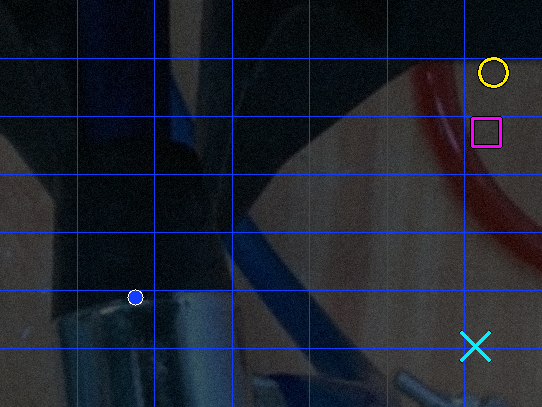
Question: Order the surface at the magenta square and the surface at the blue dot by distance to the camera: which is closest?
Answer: The surface at the blue dot, I think.

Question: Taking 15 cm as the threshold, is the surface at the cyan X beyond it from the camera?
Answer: Yes

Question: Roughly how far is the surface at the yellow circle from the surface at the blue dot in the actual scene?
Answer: Just about 23.9 cm.

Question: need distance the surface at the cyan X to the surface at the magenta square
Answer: The distance is about 7.4 cm.

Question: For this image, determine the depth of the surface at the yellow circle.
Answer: The surface at the yellow circle sits about 32.0 cm away.

